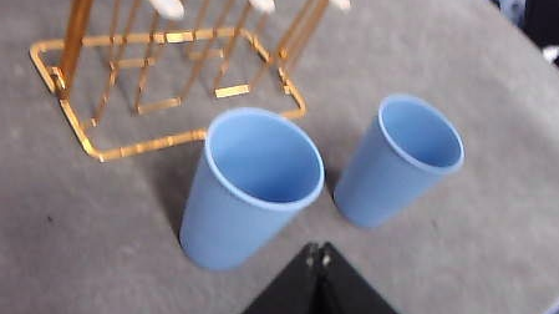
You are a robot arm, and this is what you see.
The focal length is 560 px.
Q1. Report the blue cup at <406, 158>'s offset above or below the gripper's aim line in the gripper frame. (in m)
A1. down by 0.094 meters

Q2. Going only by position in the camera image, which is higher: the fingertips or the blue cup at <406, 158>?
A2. the blue cup at <406, 158>

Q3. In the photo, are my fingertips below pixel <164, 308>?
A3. no

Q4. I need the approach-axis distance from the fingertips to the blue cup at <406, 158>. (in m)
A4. 0.303 meters

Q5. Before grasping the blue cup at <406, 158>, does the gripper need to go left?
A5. no

